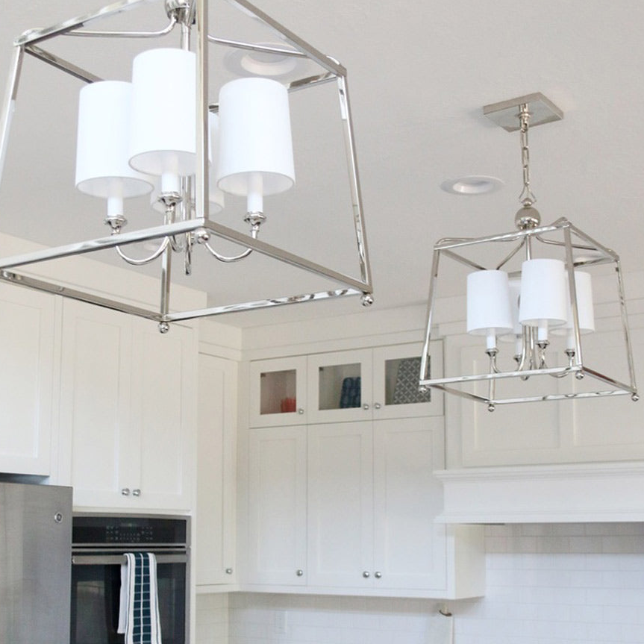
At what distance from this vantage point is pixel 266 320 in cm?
516

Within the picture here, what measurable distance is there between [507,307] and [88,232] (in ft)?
6.02

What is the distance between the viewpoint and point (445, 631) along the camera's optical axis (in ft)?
15.4

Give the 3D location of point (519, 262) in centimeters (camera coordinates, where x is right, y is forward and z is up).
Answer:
(76, 402, 23)

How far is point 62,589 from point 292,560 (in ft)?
5.58

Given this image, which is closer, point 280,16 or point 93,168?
point 93,168

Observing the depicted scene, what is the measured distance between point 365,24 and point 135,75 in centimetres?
109

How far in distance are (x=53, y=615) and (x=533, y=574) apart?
2.14m

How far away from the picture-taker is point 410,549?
4.61 meters

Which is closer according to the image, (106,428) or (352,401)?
(106,428)

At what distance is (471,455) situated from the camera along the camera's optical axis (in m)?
4.45

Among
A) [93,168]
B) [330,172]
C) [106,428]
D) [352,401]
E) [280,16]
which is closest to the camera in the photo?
[93,168]

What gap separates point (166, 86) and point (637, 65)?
1.52 m

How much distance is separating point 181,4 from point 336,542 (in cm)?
383

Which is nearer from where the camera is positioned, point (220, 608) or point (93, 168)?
point (93, 168)

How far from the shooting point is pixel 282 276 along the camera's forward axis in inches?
169

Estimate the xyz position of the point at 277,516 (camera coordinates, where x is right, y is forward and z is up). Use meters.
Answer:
(-0.21, 5.05, -0.93)

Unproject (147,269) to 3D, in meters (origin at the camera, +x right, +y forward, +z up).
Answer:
(-0.70, 4.21, 0.21)

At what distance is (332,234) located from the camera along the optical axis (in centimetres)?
368

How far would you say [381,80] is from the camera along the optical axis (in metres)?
2.43

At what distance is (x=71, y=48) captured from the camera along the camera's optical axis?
7.50ft

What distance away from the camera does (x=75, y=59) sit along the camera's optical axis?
92.1 inches

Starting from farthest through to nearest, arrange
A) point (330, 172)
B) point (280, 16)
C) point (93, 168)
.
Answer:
point (330, 172), point (280, 16), point (93, 168)
